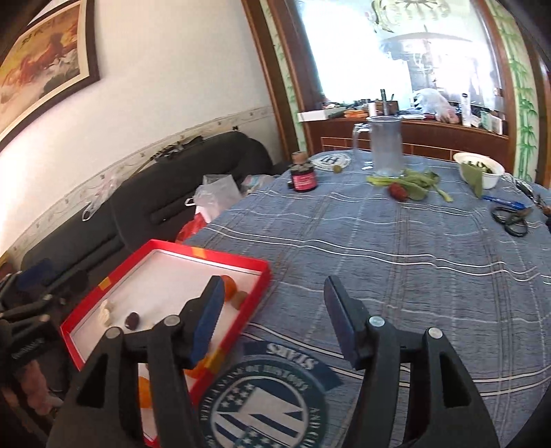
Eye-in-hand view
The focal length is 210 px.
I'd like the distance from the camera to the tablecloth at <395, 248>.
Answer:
~25.7 cm.
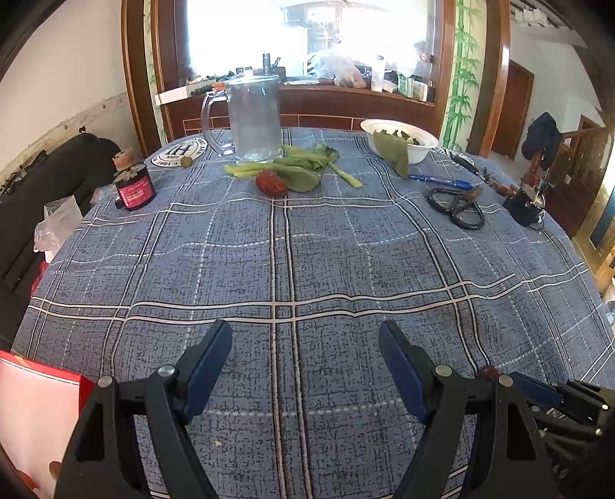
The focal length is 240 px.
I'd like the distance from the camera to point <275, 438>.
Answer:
~11.5 cm.
